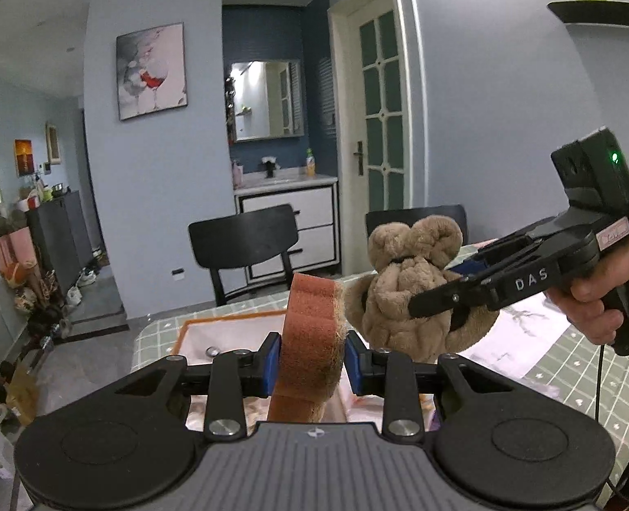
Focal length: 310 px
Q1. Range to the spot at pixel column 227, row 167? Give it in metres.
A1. ~1.85 meters

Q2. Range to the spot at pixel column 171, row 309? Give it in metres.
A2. ~2.00 meters

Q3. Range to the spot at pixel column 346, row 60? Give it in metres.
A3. ~1.84 meters

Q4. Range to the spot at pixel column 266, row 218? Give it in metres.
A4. ~1.11 meters

